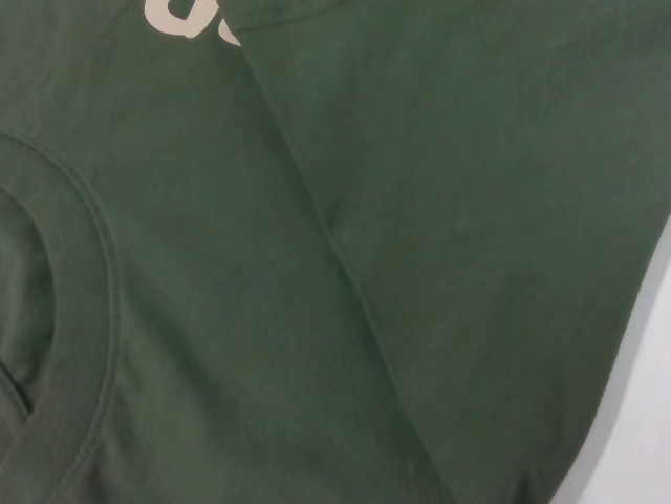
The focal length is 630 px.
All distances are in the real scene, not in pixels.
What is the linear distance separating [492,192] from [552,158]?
0.081 ft

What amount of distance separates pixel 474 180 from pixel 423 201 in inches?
0.79

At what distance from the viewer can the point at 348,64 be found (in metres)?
0.25

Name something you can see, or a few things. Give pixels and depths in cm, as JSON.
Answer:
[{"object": "collar", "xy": [73, 273], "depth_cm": 24.1}, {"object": "folded sleeve", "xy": [472, 210], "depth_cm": 22.7}]

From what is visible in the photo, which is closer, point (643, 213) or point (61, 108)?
point (643, 213)

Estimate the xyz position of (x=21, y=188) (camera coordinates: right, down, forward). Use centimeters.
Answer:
(-12.7, -2.6, 25.4)

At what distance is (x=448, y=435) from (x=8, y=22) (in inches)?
9.77

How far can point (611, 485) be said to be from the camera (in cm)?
20.1

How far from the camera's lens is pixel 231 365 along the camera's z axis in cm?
22.3

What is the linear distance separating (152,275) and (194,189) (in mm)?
36

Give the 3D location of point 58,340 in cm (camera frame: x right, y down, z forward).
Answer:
(-10.4, 3.2, 23.5)

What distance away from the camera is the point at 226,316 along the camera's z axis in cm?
22.8

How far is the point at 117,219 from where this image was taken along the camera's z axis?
0.24 m

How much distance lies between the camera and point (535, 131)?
0.23 m

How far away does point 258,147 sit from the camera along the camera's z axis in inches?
9.66

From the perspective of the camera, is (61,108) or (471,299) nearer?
(471,299)

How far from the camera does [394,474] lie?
0.678ft
